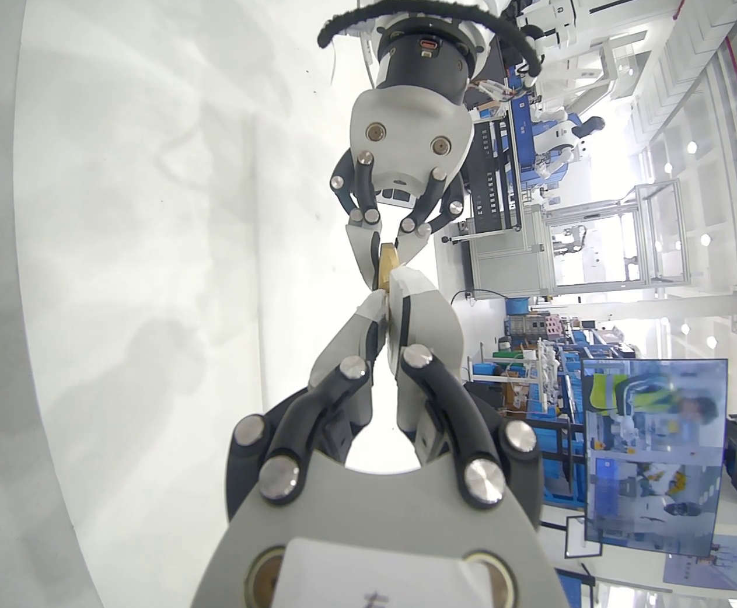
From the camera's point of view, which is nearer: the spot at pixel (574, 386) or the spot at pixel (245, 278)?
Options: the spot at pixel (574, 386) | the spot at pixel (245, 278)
the spot at pixel (245, 278)
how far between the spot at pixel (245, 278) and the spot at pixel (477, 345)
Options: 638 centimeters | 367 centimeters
367 centimeters
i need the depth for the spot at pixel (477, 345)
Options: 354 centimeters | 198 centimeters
354 centimeters
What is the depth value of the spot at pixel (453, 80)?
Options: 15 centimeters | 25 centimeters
15 centimeters
